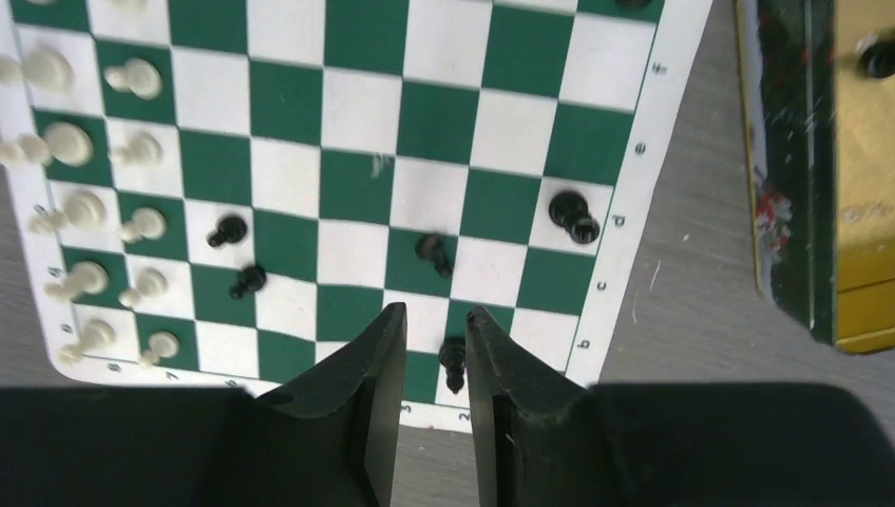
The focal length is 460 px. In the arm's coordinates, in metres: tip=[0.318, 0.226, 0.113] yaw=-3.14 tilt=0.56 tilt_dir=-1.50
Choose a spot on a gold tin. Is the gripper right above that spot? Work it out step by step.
Gold tin: at (864, 264)
Spot straight below the gripper: (443, 235)
Offset right in the picture ≈ 0.219 m
Offset up in the picture ≈ -0.012 m
Picture right, in the arm's axes = (cos(yaw), sin(yaw)) = (cos(-3.14), sin(-3.14)) = (-1.000, -0.002)
Picture up, in the arm's axes = (-sin(yaw), cos(yaw)) = (0.002, -1.000)
Move = offset right × picture right + offset up × picture up = 0.219 × (-1.000, -0.002) + (-0.012) × (0.002, -1.000) = (-0.219, 0.012) m
Target = tip + move = (0.318, 0.226) + (-0.219, 0.012) = (0.099, 0.238) m
Length of the move = √((-0.219)² + 0.012²) = 0.219 m
Lined up (within 0.02 m)? 0.219 ≥ 0.02, so no
